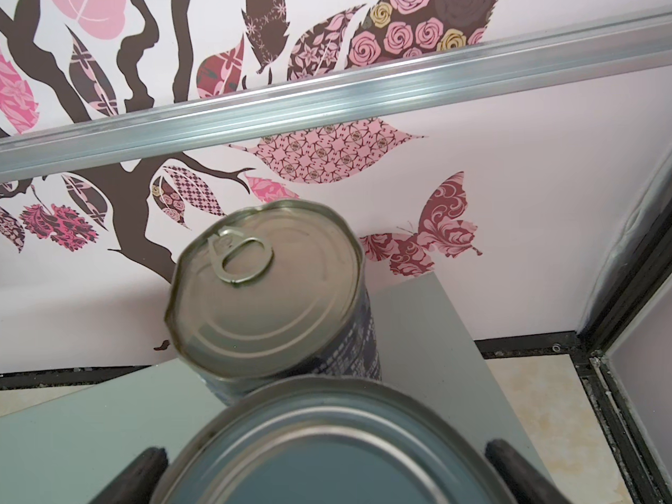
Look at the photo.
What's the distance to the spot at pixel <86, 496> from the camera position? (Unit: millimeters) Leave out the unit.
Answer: 190
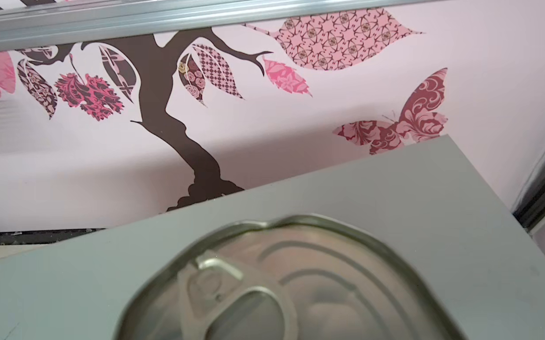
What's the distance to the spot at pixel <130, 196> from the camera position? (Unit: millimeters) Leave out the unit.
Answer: 623
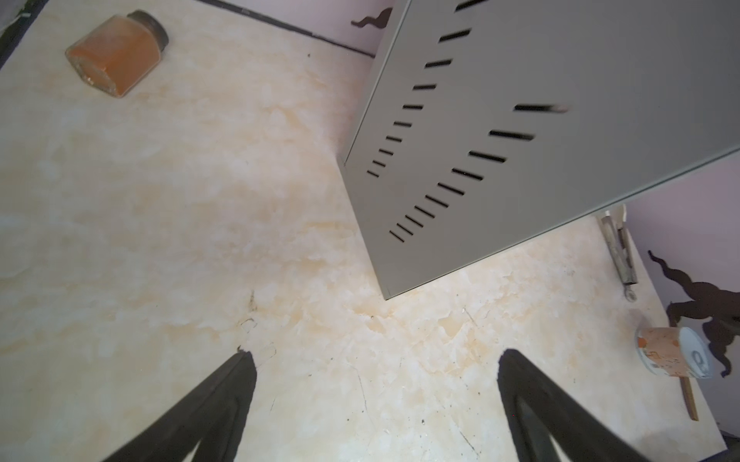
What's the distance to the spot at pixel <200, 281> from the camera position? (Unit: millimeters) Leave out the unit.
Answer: 281
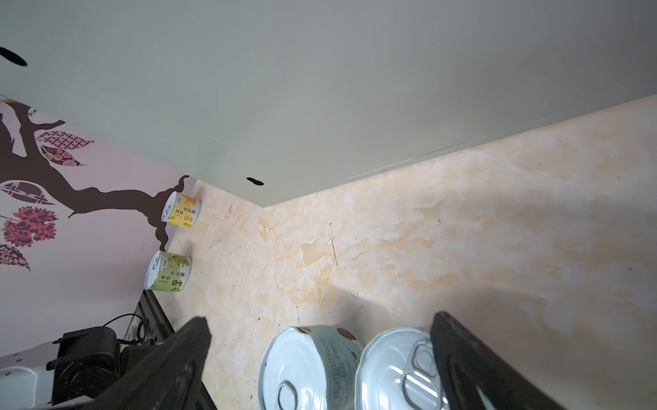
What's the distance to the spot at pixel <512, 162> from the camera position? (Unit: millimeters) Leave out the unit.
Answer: 180
